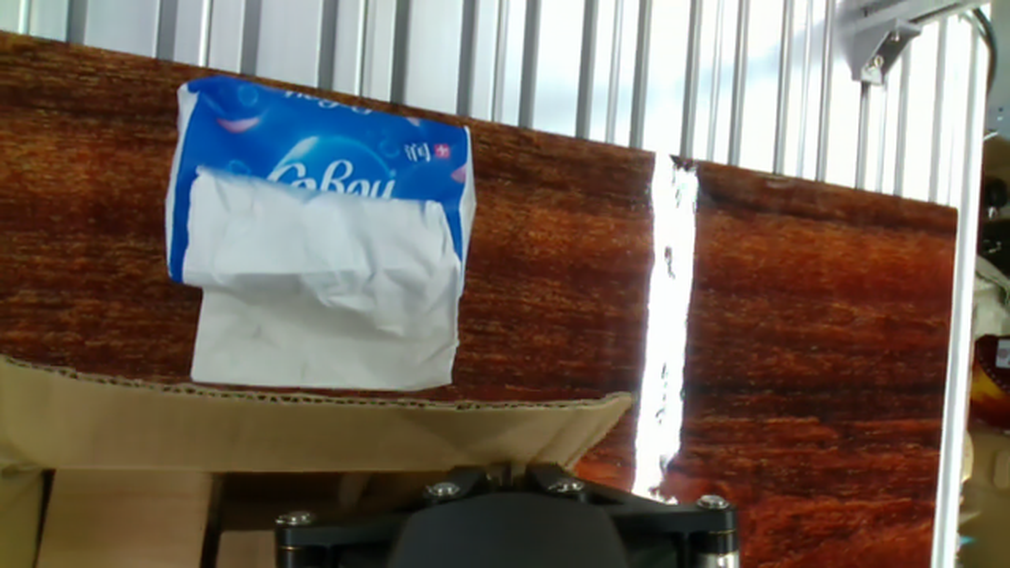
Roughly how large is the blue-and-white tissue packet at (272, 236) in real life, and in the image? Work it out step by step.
True size ≈ 14.1 cm
Opposite edges: (167, 224), (465, 258)
Apparent size = √((465 - 167)² + (258 - 224)²) = 300 px
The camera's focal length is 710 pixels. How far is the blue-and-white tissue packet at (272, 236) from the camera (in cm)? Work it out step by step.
Distance = focal length × true size / apparent size = 710 × 14.1 / 300 = 33.4 cm
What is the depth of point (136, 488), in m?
0.30
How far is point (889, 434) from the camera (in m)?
0.57
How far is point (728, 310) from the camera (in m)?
0.50
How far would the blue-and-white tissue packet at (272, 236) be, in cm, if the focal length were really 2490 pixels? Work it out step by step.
Distance = focal length × true size / apparent size = 2490 × 14.1 / 300 = 117.0 cm
